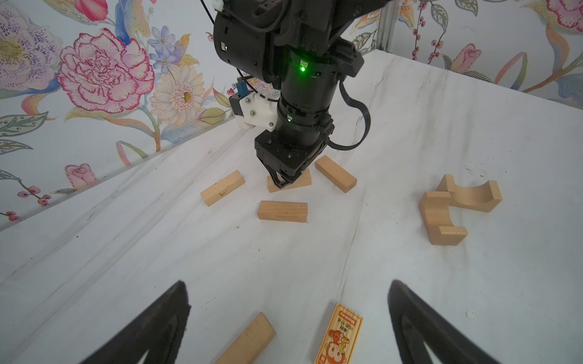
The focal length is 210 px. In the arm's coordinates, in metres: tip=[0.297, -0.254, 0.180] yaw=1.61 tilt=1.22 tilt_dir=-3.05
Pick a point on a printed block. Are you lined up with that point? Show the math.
Printed block: at (339, 333)
Spot straight below the gripper: (309, 343)
Gap right in the image ≈ 0.032 m
Gap up in the image ≈ 0.006 m
Image right, in the arm's axes = (cos(yaw), sin(yaw)) = (cos(1.61), sin(1.61)) = (-0.039, 0.999)
Image up, in the arm's axes = (-sin(yaw), cos(yaw)) = (-0.999, -0.039)
Move = gap right * image right + gap up * image up = 0.032 * (-0.039, 0.999) + 0.006 * (-0.999, -0.039) = (-0.007, 0.032) m
Goal = tip + move = (0.297, -0.254) + (-0.007, 0.032) = (0.290, -0.222) m
Length of the move = sqrt((-0.007)^2 + 0.032^2) = 0.033 m
Lined up (within 0.02 m)? 0.033 >= 0.02, so no
